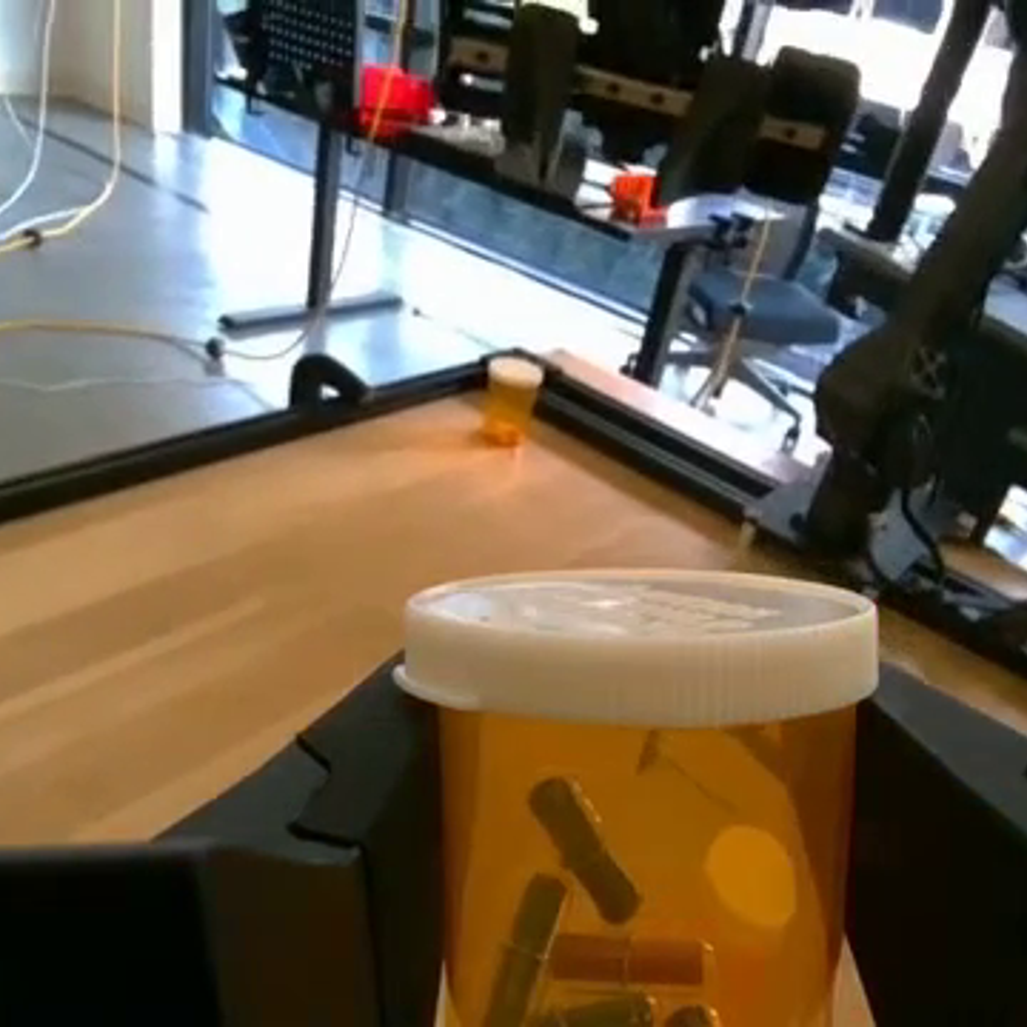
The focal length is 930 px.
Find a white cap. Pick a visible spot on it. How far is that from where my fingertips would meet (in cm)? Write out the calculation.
Where the fingertips would meet: pixel (629, 683), depth ≈ 11.0 cm
White cap: pixel (603, 646), depth ≈ 7.4 cm
Ahead = object depth − fingertip depth = 7.4 − 11.0 = -3.6 cm
Right of the fingertips ≈ -0.5 cm
Down from the fingertips ≈ -0.9 cm
Straight-line distance = √(ahead² + right² + down²) = √((-3.6)² + (-0.5)² + (-0.9)²) = 3.7 cm
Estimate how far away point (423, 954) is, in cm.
7.8
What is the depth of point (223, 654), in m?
0.55
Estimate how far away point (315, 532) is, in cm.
67.7
